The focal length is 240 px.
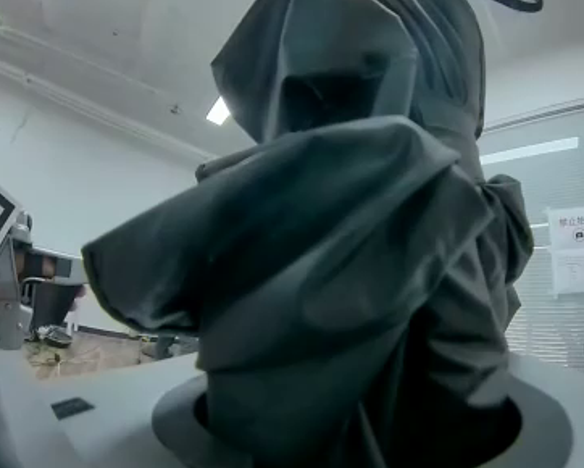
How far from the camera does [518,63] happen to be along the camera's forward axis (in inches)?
39.57

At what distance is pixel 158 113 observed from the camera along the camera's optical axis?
3.113 metres

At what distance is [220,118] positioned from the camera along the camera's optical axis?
8.699ft

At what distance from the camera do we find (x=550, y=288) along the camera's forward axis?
758 millimetres

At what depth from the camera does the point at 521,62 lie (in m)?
0.985

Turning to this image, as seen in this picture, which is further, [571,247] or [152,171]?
[152,171]

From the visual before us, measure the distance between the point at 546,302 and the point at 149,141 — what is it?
4541mm

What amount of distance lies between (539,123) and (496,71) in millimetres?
592

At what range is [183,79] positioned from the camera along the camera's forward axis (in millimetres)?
2751

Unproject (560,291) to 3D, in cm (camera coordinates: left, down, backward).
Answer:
(-125.5, 30.4, -71.2)

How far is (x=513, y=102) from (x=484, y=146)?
1.248ft

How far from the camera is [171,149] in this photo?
351.2cm

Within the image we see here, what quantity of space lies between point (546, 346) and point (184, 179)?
4.264 metres

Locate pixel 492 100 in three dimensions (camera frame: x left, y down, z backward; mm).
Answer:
(-1326, -940, -1172)

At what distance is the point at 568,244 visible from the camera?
0.712m

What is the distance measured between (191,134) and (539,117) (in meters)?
3.888

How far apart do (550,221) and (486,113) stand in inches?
34.75

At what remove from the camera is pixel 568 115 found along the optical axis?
0.738 meters

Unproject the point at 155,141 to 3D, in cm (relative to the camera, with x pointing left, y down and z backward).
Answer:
(202.8, -129.9, -339.8)
